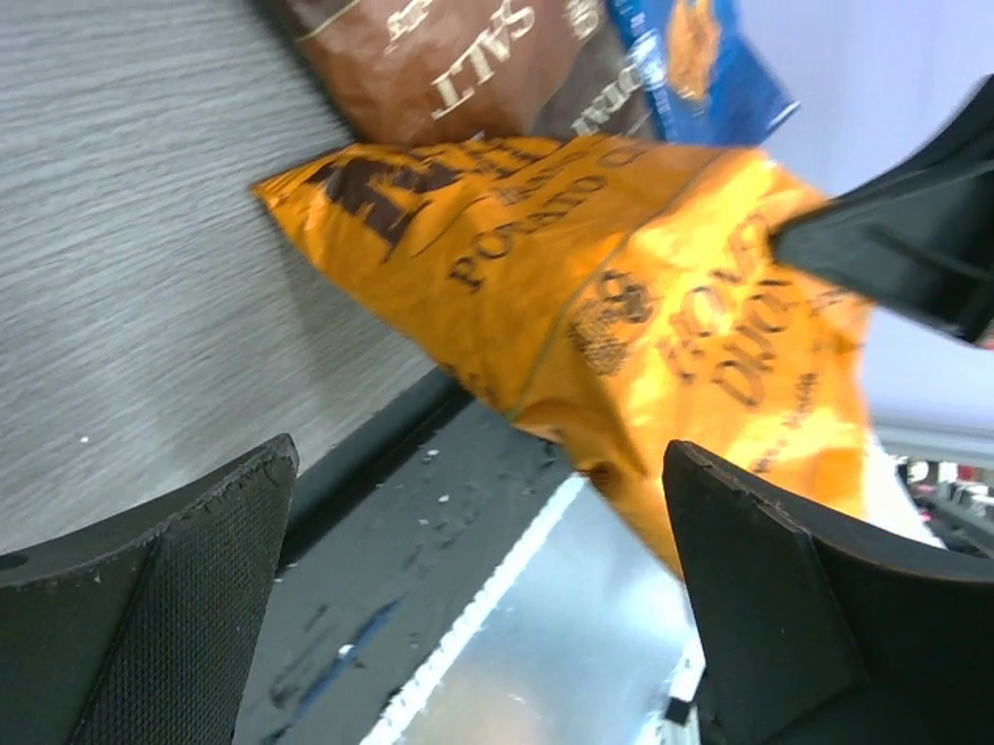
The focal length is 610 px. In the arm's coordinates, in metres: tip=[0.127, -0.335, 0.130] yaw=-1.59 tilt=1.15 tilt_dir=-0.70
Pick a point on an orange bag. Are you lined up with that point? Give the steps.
Orange bag: pixel (622, 311)
Where the gripper would land, going straight down: (219, 409)
Gap right in the image ≈ 0.047 m
Gap up in the image ≈ 0.034 m
Image right, in the arm's axes = (cos(yaw), sin(yaw)) = (cos(-1.59), sin(-1.59)) = (-0.019, -1.000)
Image up, in the arm's axes = (-sin(yaw), cos(yaw)) = (1.000, -0.019)
Move = gap right × image right + gap up × image up = 0.047 × (-0.019, -1.000) + 0.034 × (1.000, -0.019) = (0.033, -0.048) m
New position = tip + move = (0.127, -0.335) + (0.033, -0.048) = (0.160, -0.383) m
Distance to move = √(0.033² + (-0.048)²) = 0.058 m
Lined up (within 0.02 m)? 0.058 ≥ 0.02, so no
